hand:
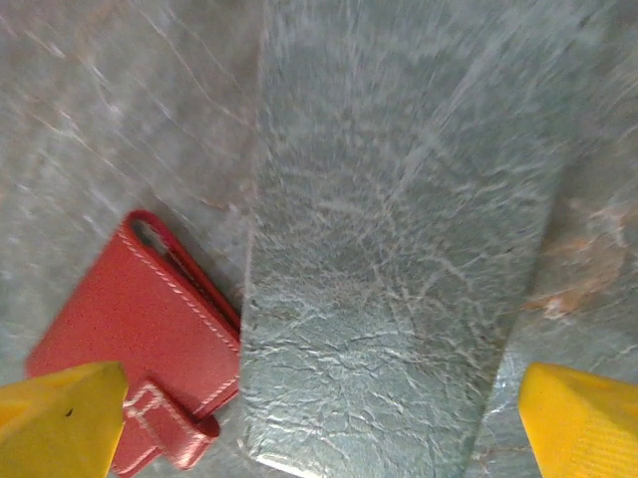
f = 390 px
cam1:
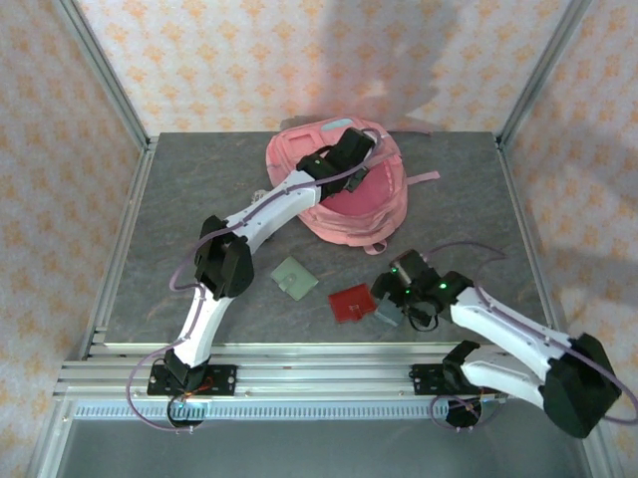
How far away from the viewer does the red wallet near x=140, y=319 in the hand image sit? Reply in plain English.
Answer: It's 15.0 centimetres away.
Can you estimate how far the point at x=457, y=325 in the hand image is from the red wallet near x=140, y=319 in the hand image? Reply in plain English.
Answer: They're about 11.9 centimetres apart.
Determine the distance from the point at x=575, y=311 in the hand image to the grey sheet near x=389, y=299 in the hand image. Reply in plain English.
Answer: Somewhere around 5.6 centimetres.
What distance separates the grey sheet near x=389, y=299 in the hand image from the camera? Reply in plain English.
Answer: Maybe 9.4 centimetres.
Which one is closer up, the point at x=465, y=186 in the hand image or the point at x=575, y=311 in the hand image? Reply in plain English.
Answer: The closer one is the point at x=465, y=186 in the hand image.
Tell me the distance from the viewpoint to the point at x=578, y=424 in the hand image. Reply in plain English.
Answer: It's 7.3 centimetres away.
